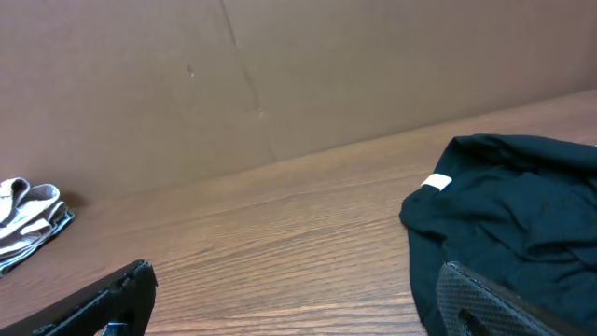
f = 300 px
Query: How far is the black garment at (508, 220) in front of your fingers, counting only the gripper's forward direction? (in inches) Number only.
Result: 6.7
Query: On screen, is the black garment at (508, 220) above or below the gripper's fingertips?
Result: above
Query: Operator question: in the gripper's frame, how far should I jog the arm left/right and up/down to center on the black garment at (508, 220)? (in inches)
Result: 8.0 to the right; 3.8 down
